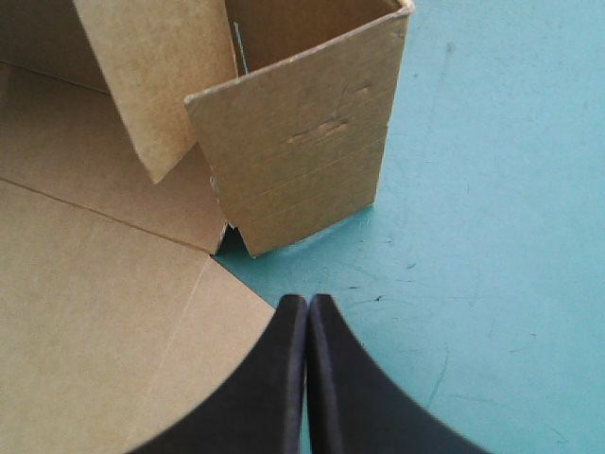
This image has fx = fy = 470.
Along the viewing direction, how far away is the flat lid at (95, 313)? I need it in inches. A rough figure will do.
13 in
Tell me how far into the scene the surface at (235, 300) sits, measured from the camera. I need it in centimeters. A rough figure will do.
33 cm
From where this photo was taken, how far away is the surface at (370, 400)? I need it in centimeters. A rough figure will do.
7 cm
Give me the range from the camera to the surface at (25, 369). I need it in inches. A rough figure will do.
13 in
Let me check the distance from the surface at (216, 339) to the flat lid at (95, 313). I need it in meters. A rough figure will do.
0.09 m
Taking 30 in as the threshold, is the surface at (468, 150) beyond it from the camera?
no
